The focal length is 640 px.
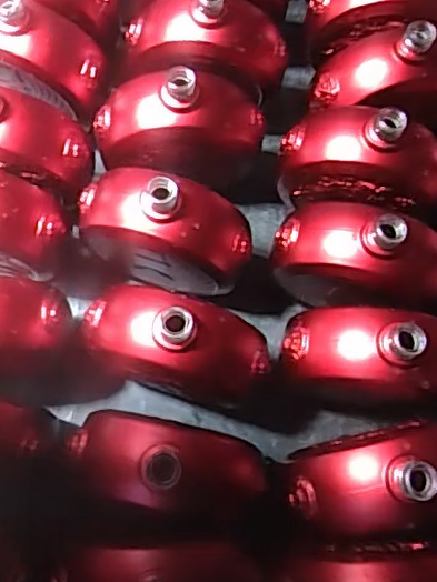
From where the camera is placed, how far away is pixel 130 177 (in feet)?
1.613

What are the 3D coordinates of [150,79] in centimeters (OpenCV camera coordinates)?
(-5.4, -16.9, 49.9)

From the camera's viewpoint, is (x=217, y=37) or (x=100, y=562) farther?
(x=217, y=37)

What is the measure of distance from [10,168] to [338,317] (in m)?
0.276

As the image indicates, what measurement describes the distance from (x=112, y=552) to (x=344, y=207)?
11.30 inches

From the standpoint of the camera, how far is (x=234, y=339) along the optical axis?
452mm

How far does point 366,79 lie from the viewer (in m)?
0.534

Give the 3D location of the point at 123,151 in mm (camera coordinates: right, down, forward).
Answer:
(-76, -112, 508)

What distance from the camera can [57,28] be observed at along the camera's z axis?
1.656 feet

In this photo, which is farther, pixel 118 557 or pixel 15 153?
pixel 15 153

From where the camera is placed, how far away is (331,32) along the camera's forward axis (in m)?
0.555

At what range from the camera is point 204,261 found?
0.482m

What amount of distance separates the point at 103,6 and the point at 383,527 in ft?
1.521

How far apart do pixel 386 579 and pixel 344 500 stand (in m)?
0.051

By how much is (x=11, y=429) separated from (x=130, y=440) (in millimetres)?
84

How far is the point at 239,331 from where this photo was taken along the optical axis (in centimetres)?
45.7

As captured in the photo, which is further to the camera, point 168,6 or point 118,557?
point 168,6

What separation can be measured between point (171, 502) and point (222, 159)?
0.909 ft

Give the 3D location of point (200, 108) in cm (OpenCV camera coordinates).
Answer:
(-1.4, -14.0, 48.1)

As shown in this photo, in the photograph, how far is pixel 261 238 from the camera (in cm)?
60.1

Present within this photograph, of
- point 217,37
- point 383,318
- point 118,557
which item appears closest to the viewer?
point 118,557

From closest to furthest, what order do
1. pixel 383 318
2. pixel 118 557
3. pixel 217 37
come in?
pixel 118 557 → pixel 383 318 → pixel 217 37

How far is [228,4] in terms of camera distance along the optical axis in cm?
49.4
